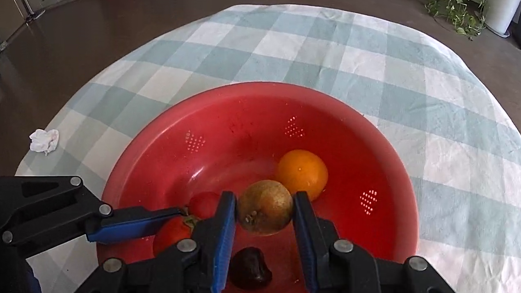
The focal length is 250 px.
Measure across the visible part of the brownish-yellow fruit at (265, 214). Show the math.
Physical span ~ 2.8 cm
Endpoints: (265, 179), (265, 235)
Span in the image = 235 - 179 = 56 px
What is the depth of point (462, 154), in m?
0.192
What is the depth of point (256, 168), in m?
0.207
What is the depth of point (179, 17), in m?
1.432
